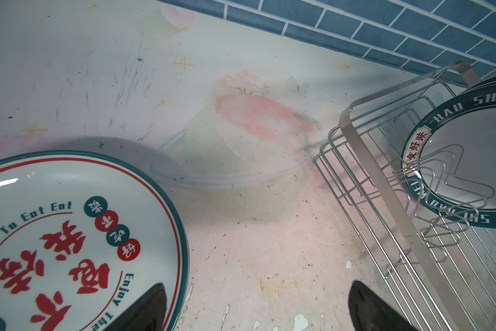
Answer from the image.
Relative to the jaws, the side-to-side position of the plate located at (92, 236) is one hundred forty-seven millimetres left.
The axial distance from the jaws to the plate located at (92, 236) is seventy-one millimetres.
